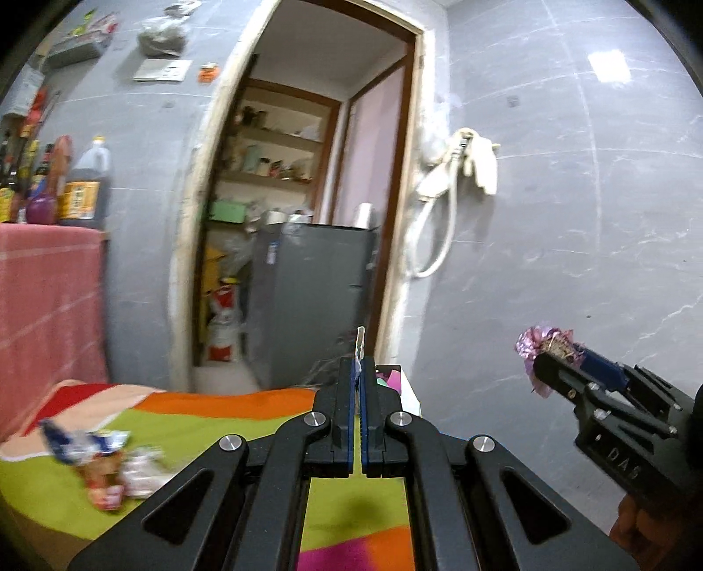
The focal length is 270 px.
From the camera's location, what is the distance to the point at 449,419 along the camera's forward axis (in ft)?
2.730

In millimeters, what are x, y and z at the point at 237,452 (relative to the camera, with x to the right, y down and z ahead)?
(-31, 42, 59)

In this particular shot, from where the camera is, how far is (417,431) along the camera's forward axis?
69 mm

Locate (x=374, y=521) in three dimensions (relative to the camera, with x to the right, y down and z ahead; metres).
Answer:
(0.018, 0.189, 0.167)

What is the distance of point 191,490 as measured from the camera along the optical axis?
1.73 inches

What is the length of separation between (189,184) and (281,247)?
534 millimetres

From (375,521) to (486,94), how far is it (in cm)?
118.7

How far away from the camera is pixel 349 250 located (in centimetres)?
124.4

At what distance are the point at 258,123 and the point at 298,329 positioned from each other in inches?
64.49

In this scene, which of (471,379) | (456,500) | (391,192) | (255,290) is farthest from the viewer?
(255,290)

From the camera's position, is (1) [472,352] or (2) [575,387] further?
(1) [472,352]

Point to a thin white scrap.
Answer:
(360,347)

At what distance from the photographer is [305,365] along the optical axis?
1.221 meters

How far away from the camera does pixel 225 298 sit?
148.6 cm

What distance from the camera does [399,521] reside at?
0.167 m

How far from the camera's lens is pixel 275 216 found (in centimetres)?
184.6

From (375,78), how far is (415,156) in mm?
1178

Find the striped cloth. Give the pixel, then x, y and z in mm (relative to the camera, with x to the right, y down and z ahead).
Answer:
[219, 421], at (-174, 165, 294)

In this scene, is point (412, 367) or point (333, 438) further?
point (412, 367)
